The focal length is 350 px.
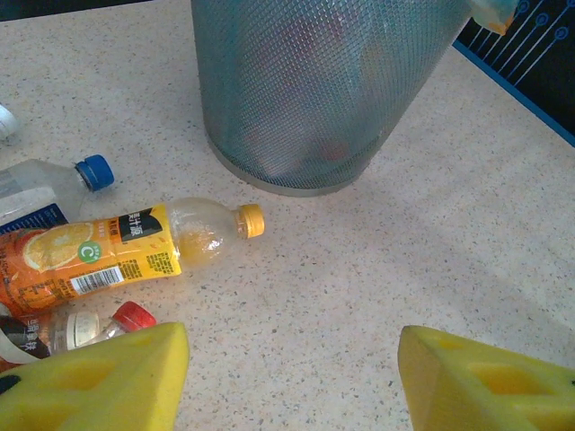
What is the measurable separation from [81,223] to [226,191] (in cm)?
14.4

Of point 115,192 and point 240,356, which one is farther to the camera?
point 115,192

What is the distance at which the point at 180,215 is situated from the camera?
0.933 ft

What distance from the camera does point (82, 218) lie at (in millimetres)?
330

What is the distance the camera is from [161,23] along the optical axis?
1.652 ft

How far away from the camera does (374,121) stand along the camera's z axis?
0.29 m

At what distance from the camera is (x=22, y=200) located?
0.908 feet

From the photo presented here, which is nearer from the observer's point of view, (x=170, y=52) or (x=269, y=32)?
(x=269, y=32)

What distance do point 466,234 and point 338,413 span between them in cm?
24.7

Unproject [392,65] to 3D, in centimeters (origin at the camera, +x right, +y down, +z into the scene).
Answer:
(7.1, -10.1, 23.4)

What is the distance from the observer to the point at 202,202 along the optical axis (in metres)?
0.30

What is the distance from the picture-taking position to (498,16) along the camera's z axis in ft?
0.67

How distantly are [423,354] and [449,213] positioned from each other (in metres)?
0.38

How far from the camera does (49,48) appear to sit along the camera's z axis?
1.435ft

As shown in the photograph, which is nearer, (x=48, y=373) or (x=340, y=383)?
(x=48, y=373)

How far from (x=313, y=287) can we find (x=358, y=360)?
75mm

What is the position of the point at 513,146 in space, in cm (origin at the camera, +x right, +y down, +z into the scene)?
(32.9, -9.9, 50.4)

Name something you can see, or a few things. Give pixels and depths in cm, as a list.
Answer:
- blue-capped bottle (54, 184): 29.0 cm
- orange-labelled bottle (126, 251): 26.4 cm
